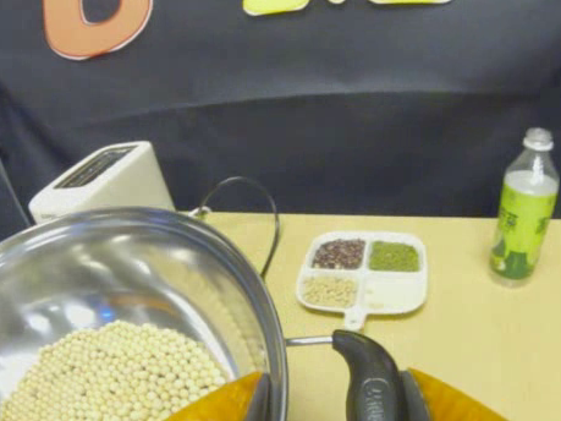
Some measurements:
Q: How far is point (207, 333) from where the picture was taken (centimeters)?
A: 21.1 centimetres
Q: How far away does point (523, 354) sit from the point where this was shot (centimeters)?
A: 32.7 centimetres
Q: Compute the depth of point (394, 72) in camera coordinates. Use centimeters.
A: 60.1 centimetres
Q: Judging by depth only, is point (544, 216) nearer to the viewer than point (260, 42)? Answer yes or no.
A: yes
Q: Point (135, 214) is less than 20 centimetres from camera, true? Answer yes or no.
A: no
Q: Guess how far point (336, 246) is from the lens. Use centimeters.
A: 53.3 centimetres
